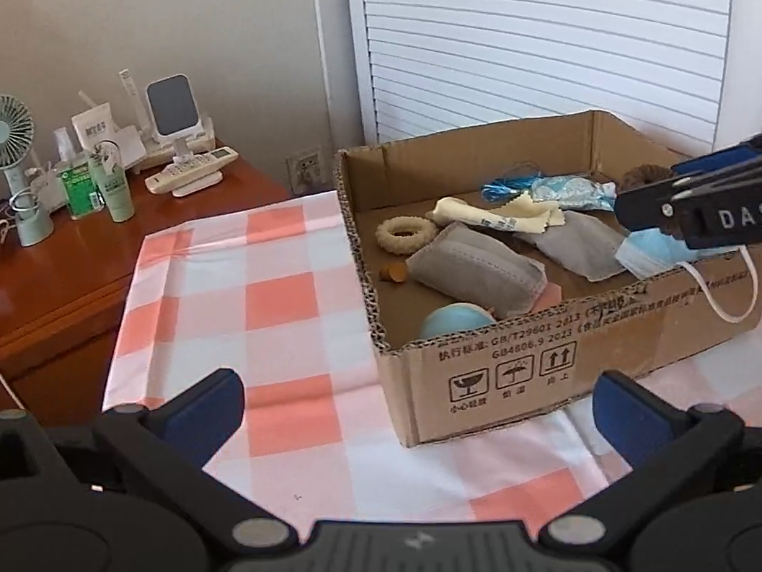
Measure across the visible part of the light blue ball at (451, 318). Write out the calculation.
Actual size ≈ 3.6 cm
Endpoints: (423, 325), (487, 311)
Apparent size = √((487 - 423)² + (325 - 311)²) = 66 px
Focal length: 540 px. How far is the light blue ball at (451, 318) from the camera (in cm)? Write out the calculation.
Depth = focal length × actual size / apparent size = 540 × 3.6 / 66 = 29.5 cm
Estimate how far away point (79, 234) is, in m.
0.62
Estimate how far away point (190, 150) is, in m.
0.78
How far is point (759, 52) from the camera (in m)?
0.41
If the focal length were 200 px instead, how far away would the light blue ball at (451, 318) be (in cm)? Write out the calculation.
Depth = focal length × actual size / apparent size = 200 × 3.6 / 66 = 10.9 cm
